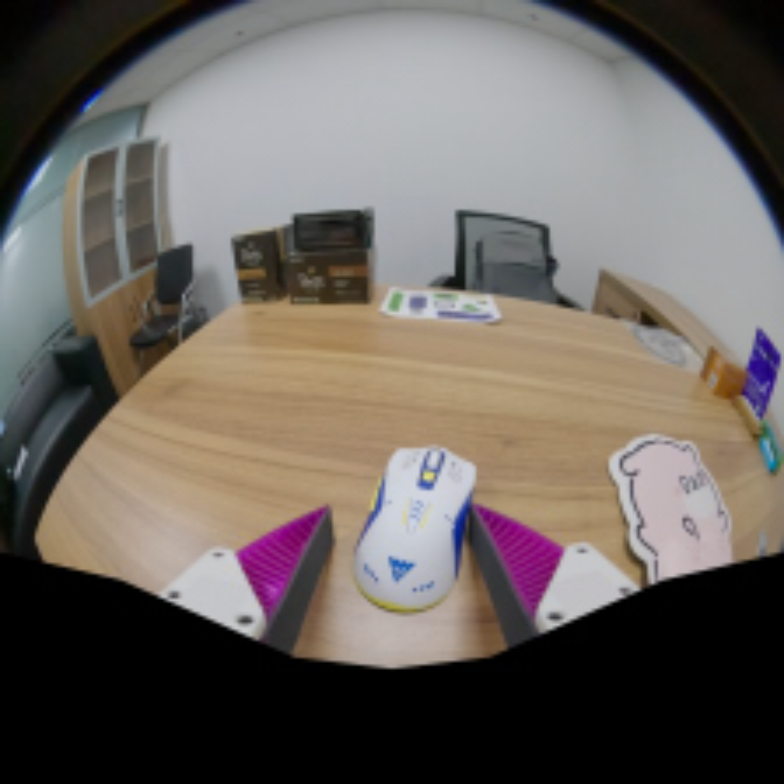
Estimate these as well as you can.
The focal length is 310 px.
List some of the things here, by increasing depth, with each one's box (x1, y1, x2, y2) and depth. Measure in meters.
1. white computer mouse: [354, 448, 476, 612]; 0.143 m
2. dark brown box: [287, 248, 374, 304]; 0.498 m
3. dark brown box: [231, 228, 287, 301]; 0.499 m
4. white printed paper: [382, 287, 500, 322]; 0.530 m
5. black chair: [430, 210, 581, 308]; 1.057 m
6. black chair: [130, 245, 200, 374]; 1.523 m

